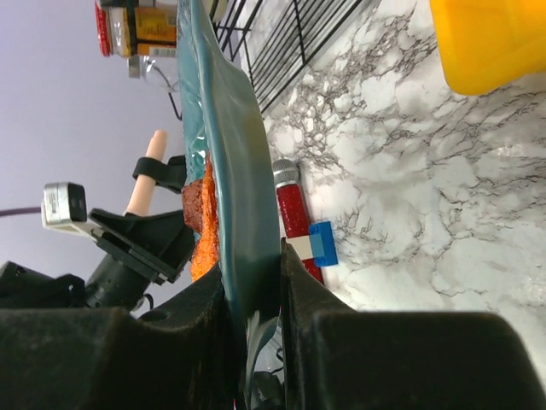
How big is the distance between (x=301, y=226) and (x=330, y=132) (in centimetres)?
15.4

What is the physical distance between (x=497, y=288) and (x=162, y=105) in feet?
2.284

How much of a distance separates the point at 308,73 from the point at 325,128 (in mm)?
96

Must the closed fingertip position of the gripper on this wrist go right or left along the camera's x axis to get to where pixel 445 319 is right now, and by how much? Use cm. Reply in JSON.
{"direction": "right", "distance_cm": 2.3}

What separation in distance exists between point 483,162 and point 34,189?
29.13 inches

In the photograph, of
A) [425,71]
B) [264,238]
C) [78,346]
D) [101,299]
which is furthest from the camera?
[101,299]

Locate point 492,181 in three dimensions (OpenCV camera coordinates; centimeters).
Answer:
(17.2, -2.0, 26.2)

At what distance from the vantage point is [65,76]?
665 mm

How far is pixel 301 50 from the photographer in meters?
0.505

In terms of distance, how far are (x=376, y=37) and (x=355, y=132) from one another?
0.108m

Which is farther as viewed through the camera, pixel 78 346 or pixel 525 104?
pixel 525 104

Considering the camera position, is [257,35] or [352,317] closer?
[352,317]

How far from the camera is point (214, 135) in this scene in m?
0.103

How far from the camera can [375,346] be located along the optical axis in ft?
0.105

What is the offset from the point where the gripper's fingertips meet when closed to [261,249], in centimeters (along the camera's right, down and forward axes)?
(0.1, -0.5, -3.5)

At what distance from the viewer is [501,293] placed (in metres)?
0.266

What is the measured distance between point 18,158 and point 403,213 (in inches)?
27.44

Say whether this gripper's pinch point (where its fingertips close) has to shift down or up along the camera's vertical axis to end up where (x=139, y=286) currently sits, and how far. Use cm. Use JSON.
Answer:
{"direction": "down", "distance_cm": 6.3}

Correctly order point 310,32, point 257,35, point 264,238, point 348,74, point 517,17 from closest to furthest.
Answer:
point 264,238 < point 517,17 < point 348,74 < point 310,32 < point 257,35

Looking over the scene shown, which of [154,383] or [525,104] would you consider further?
[525,104]

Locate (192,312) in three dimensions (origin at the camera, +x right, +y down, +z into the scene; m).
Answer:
(-0.019, 0.024, 0.076)

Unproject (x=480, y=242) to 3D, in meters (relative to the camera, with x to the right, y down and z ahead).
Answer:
(0.172, 0.029, 0.277)

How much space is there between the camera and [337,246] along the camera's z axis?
48.3 centimetres

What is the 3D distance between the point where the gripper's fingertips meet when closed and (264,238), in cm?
3.5

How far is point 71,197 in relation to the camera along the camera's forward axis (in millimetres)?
333

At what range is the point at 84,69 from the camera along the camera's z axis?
0.678m

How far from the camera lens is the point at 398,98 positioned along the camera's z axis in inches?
13.53
